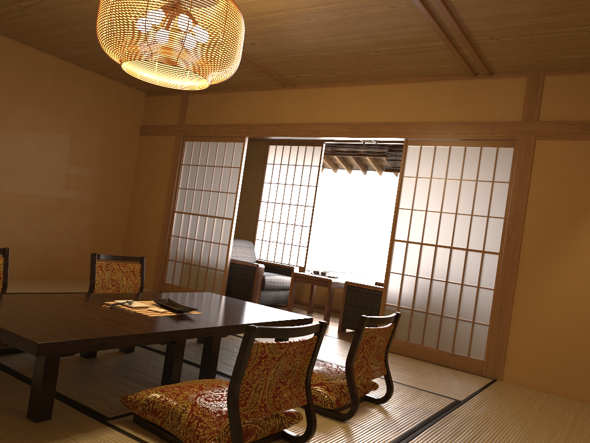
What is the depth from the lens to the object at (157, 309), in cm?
301.0
